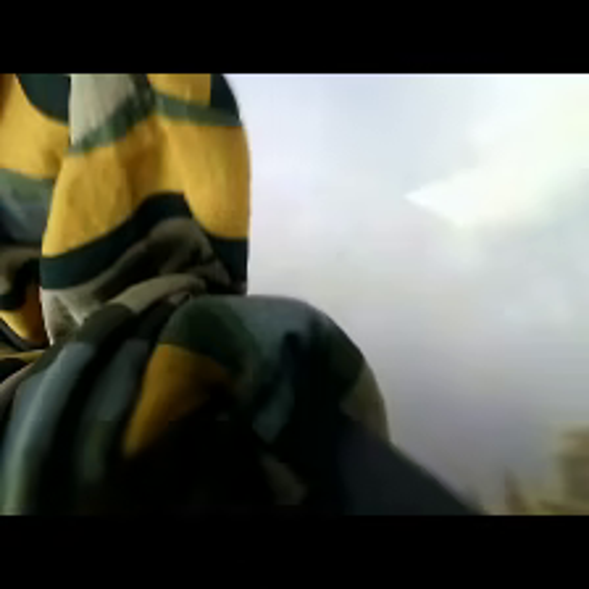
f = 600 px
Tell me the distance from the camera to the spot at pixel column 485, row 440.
0.154 meters
